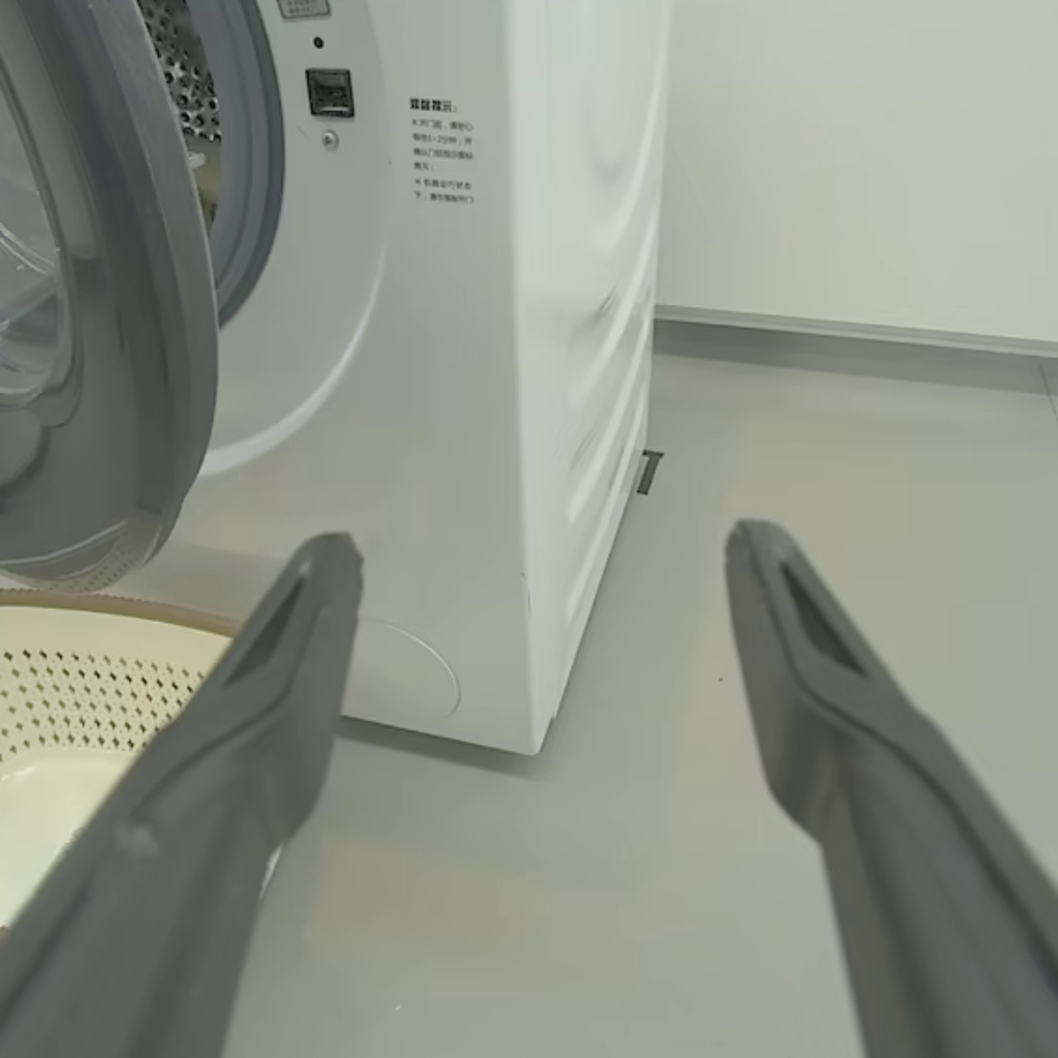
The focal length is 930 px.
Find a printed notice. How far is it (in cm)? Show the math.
Position in the image: (437, 126)
Edges: (441, 98), (441, 203)
Span in the image = 203 − 98 = 105 px
True span ≈ 4.6 cm
Depth = focal length × true span ÷ span in the image = 930 × 4.6 ÷ 105 = 40.7 cm
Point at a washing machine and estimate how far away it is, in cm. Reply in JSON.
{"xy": [270, 79], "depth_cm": 44.5}
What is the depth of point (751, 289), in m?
1.135
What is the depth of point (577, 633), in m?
0.738
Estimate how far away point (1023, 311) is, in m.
1.077
